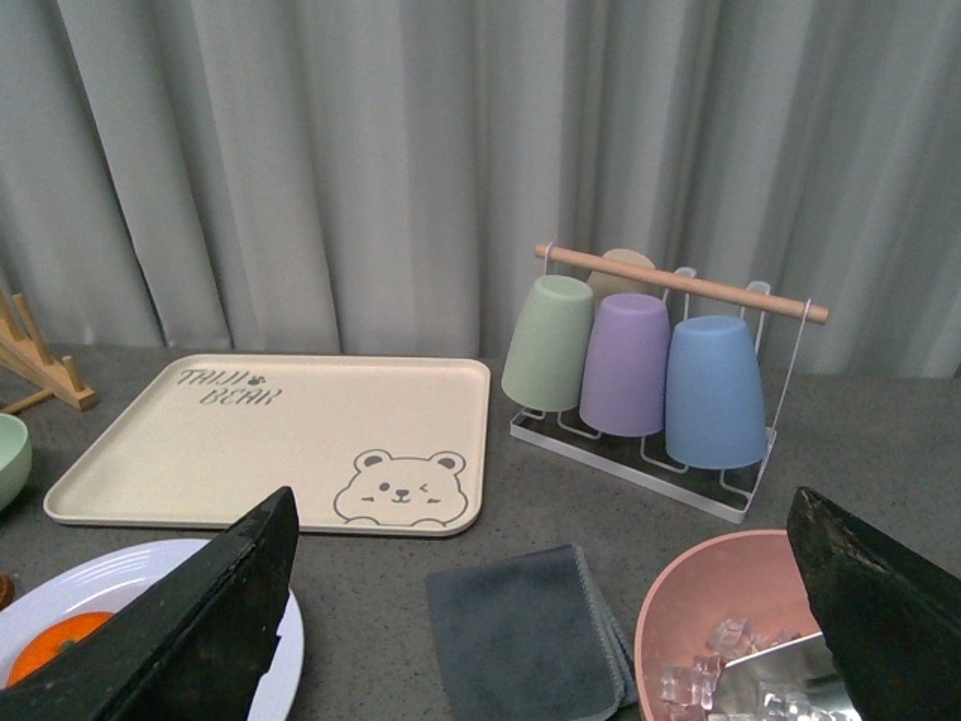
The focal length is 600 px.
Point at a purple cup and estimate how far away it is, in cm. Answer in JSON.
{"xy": [625, 367], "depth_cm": 48.3}
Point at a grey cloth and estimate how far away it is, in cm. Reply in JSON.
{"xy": [532, 645], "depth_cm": 39.4}
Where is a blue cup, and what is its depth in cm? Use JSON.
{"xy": [715, 431], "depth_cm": 45.4}
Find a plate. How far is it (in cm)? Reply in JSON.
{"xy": [108, 582], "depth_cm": 42.2}
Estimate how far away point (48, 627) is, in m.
0.397
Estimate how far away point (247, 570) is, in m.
0.082
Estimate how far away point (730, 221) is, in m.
0.652
